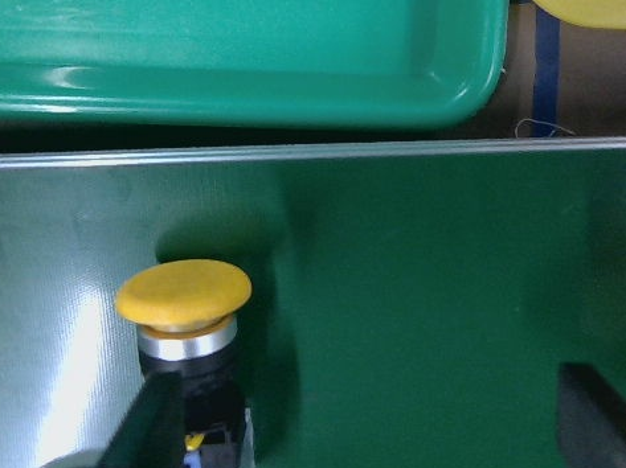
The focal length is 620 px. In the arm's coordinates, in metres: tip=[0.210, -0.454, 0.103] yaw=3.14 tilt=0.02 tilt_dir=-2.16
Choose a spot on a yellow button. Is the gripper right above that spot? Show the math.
Yellow button: pixel (180, 296)
Spot straight below the gripper: (357, 330)
Error right in the image ≈ -0.051 m
Error up in the image ≈ 0.019 m
Image right, in the arm's axes = (cos(yaw), sin(yaw)) = (cos(3.14), sin(3.14)) = (-1.000, 0.002)
Image up, in the arm's axes = (-sin(yaw), cos(yaw)) = (-0.002, -1.000)
Move = error right × image right + error up × image up = -0.051 × (-1.000, 0.002) + 0.019 × (-0.002, -1.000) = (0.051, -0.019) m
New position = tip + move = (0.210, -0.454) + (0.051, -0.019) = (0.261, -0.473) m
Distance to move = √(0.051² + (-0.019)²) = 0.054 m
Lined up (within 0.02 m)? 0.054 ≥ 0.02, so no
